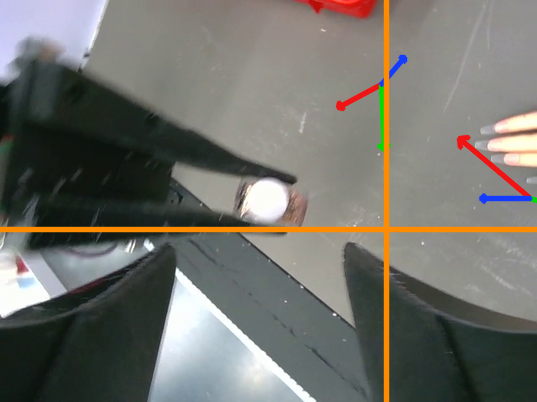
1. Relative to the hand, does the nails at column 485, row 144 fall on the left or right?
right
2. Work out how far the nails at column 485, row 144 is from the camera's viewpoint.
332 millimeters
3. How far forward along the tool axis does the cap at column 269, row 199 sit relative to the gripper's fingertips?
16 millimeters
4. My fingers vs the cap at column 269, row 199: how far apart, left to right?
right 4 millimeters
